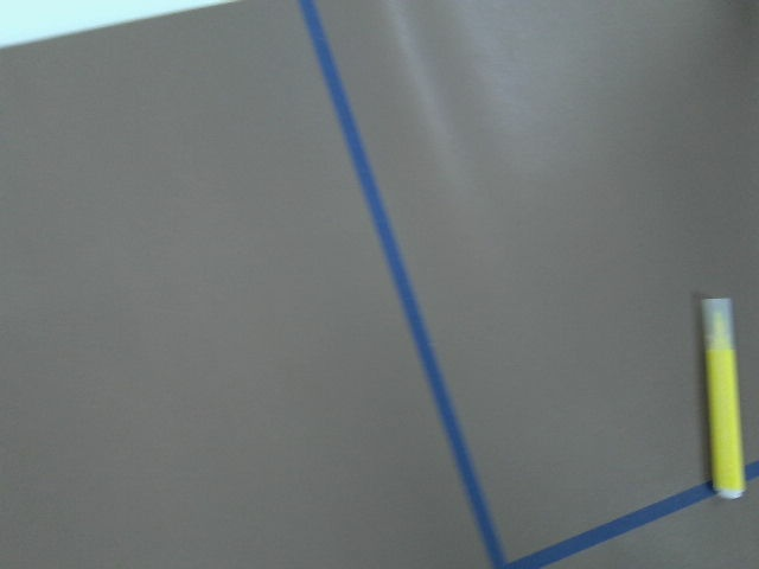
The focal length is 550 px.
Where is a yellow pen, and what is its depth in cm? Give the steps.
Location: (728, 473)
Edge pixels: (715, 299), (730, 498)
Apparent size = √((730 − 715)² + (498 − 299)²) = 200 px
Real size ≈ 14.0 cm
Distance = focal length × real size ÷ apparent size = 550 × 14.0 ÷ 200 = 38.5 cm
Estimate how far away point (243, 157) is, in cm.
37.4
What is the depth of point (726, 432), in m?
0.382
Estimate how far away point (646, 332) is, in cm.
39.4
